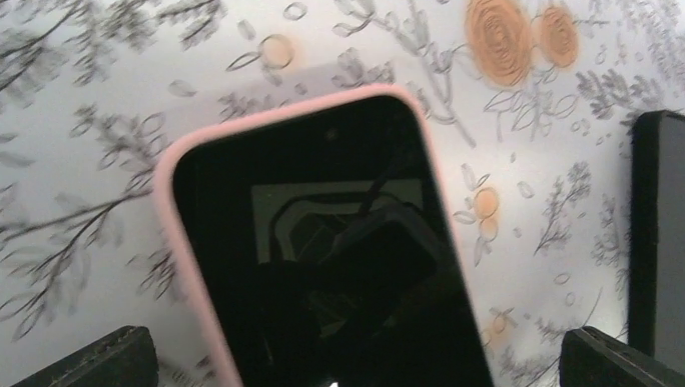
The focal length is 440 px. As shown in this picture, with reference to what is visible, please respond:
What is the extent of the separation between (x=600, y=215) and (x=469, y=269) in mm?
91

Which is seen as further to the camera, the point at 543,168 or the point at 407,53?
the point at 543,168

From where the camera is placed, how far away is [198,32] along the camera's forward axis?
0.352 ft

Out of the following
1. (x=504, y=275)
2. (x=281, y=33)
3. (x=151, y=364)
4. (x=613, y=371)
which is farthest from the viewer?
(x=504, y=275)

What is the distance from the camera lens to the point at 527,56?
0.176 m

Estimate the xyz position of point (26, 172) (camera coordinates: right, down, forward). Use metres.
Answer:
(-0.065, -0.004, 0.089)

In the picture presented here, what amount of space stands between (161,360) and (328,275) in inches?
1.75

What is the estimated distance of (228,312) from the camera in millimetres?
105

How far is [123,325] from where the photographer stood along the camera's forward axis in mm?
98

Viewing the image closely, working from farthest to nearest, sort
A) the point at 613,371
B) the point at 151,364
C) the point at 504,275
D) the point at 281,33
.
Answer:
the point at 504,275 > the point at 281,33 > the point at 151,364 > the point at 613,371

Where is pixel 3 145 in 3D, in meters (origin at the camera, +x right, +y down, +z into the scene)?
(-0.068, -0.010, 0.087)

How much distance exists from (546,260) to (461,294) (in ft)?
0.202

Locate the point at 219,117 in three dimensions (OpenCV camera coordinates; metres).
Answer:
(-0.031, -0.019, 0.110)

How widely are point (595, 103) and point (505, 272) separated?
100mm

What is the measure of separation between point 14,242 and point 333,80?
0.284 ft

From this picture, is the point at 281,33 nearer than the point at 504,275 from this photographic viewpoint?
Yes

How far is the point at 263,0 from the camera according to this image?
0.383 ft

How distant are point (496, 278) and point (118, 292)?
0.417ft

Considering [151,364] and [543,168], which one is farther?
[543,168]

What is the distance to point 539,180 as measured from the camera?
178 mm

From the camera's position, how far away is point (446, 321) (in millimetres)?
136

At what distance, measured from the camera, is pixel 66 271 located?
92 mm

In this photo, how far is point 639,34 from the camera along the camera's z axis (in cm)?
22.7
